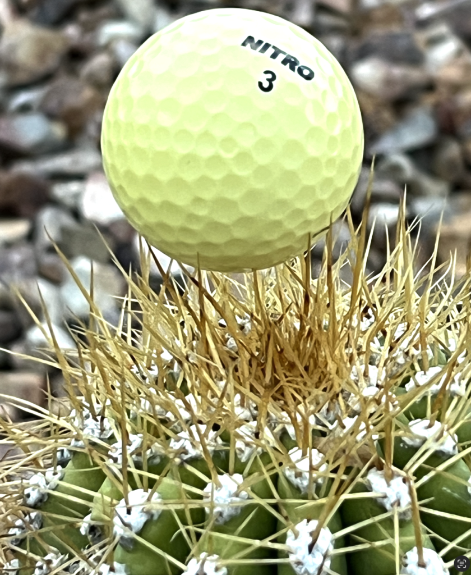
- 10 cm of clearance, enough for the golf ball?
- Yes
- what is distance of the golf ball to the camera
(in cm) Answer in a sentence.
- I'd say 17.2 cm.
